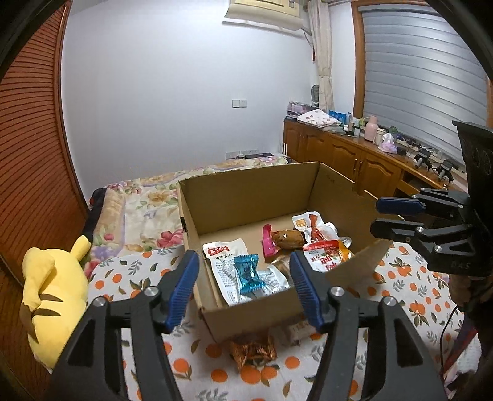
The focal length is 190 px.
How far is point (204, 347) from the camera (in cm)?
18.8
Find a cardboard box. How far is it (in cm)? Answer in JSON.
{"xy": [228, 205], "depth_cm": 36.2}
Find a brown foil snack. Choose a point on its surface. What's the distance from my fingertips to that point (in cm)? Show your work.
Where the fingertips would meet: pixel (244, 254), depth ≈ 13.1 cm
Brown foil snack: pixel (286, 238), depth ≈ 32.4 cm
Ahead = object depth - fingertip depth = 32.4 - 13.1 = 19.3 cm
Right of the fingertips ≈ 7.3 cm
Down from the fingertips ≈ 2.5 cm
Straight-line distance = √(ahead² + right² + down²) = √(19.3² + 7.3² + 2.5²) = 20.8 cm
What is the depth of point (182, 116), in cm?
171.2
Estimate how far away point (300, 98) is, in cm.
207.2
